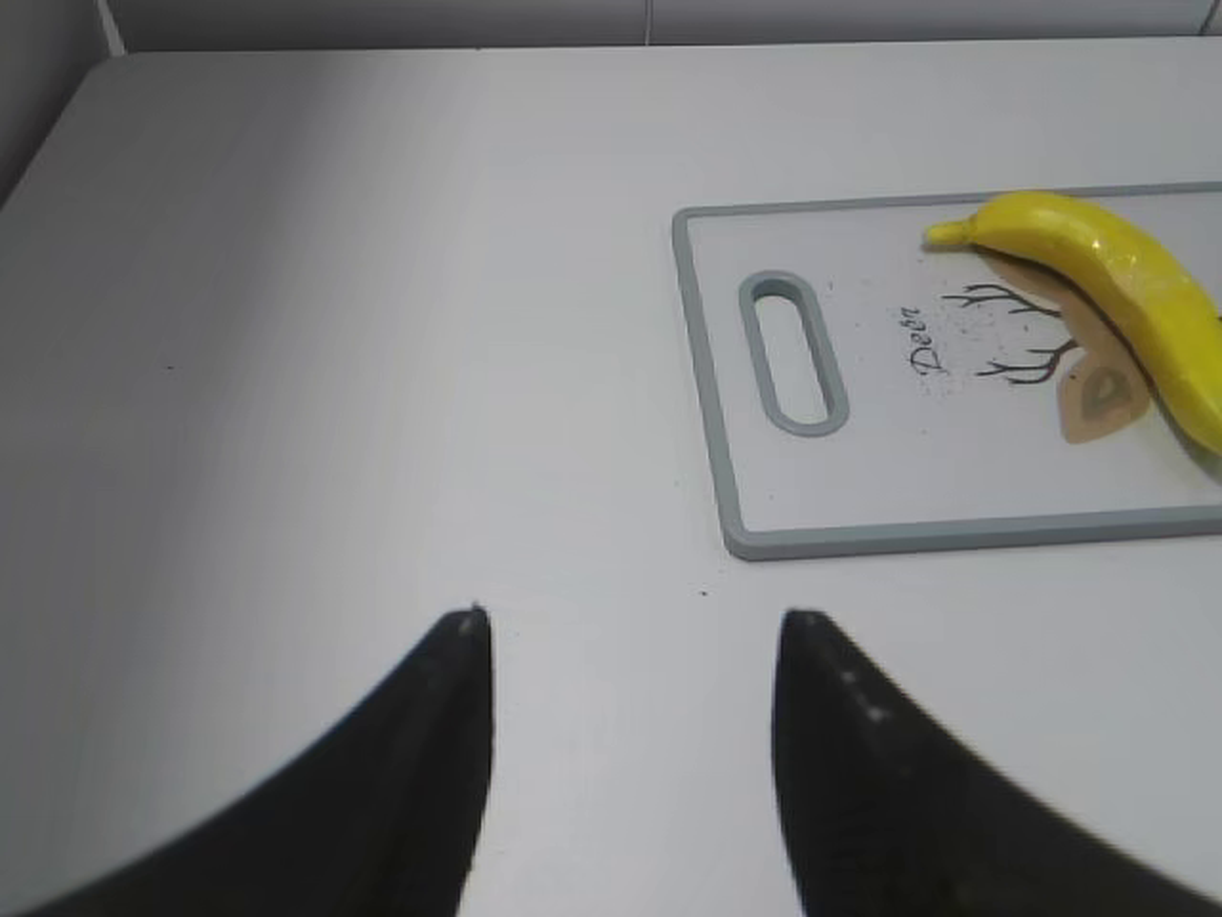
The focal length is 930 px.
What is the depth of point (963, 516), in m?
0.398
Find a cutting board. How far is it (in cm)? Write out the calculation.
Pixel: (905, 400)
Edge pixels: (697, 385), (1132, 361)
Size in pixels = √((1132 − 697)² + (385 − 361)²) = 436 px
Real size ≈ 20.9 cm
Distance from the camera = focal length × real size / size in pixels = 930 × 20.9 / 436 = 44.6 cm
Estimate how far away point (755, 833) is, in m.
0.323
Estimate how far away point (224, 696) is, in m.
0.355
